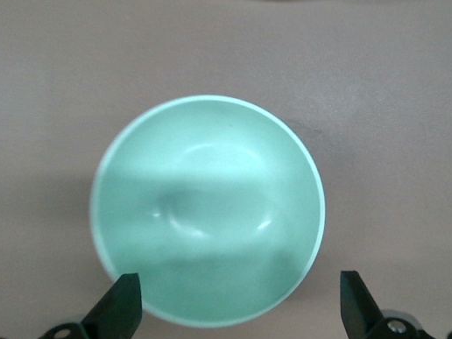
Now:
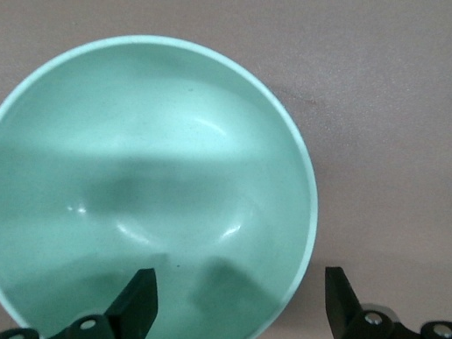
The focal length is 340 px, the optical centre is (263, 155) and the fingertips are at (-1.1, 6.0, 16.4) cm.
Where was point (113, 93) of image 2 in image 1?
[178, 130]
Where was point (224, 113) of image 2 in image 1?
[255, 141]
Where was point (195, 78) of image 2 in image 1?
[235, 118]
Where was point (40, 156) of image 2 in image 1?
[132, 177]
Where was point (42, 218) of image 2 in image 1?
[129, 221]
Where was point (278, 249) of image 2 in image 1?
[295, 240]
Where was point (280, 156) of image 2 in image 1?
[297, 172]
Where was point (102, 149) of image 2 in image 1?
[167, 170]
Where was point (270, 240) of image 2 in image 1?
[289, 234]
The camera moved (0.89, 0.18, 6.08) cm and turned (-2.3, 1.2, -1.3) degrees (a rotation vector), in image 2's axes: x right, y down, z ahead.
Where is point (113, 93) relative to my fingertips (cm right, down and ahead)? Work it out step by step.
In image 1: (178, 130)
Lens distortion: small
With the camera's turn undone = (178, 130) rotated by (2.3, -1.2, 1.3) degrees = (171, 114)
Shift in x = 171 − 113 = 58 px
Pixels from centre = 171 − 263 = -92 px
Depth = (focal length × move right − pixels from centre × move ahead) / shift = (340 × 0.89 − (-92) × 6.08) / 58 = (302.6 − (-559.36)) / 58 = 861.96 / 58 = 14.9 cm
Right of the camera = (x − centre x) × depth / focal length = (113 − 263) × 14.9 / 340 = -6.6 cm
Down from the camera = (y − centre y) × depth / focal length = (93 − 155) × 14.9 / 340 = -2.7 cm
Offset = (right, down, depth) − fingertips = (-6.6, -2.7, 14.9) − (-1.1, 6.0, 16.4) = (-5.5, -8.7, -1.5) cm
Between the fingers? no
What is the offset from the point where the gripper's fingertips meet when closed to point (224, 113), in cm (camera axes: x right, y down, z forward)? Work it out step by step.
In image 1: (255, 141)
Lens distortion: small
With the camera's turn undone = (255, 141) rotated by (2.3, -1.2, 1.3) degrees = (248, 127)
Shift in x = 248 − 224 = 24 px
Pixels from centre = 248 − 263 = -15 px
Depth = (focal length × move right − pixels from centre × move ahead) / shift = (340 × 0.89 − (-15) × 6.08) / 24 = (302.6 − (-91.2)) / 24 = 393.8 / 24 = 16.4 cm
Right of the camera = (x − centre x) × depth / focal length = (224 − 263) × 16.4 / 340 = -1.9 cm
Down from the camera = (y − centre y) × depth / focal length = (113 − 155) × 16.4 / 340 = -2.0 cm
Offset = (right, down, depth) − fingertips = (-1.9, -2.0, 16.4) − (-1.1, 6.0, 16.4) = (-0.8, -8.0, 0.0) cm
Between the fingers? no
